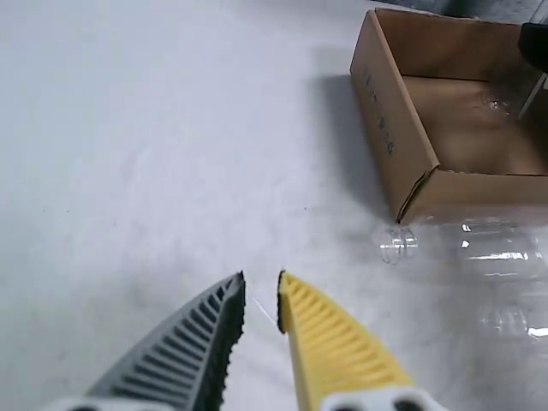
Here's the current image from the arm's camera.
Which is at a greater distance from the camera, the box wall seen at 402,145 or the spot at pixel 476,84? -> That would be the spot at pixel 476,84.
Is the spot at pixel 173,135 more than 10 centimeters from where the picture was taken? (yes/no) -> Yes
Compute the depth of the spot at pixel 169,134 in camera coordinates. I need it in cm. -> 24.6 centimeters.
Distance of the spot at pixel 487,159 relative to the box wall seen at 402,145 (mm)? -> Looks like 85 millimeters.
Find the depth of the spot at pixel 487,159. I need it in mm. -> Looks like 272 millimeters.
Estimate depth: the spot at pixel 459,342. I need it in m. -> 0.187 meters.
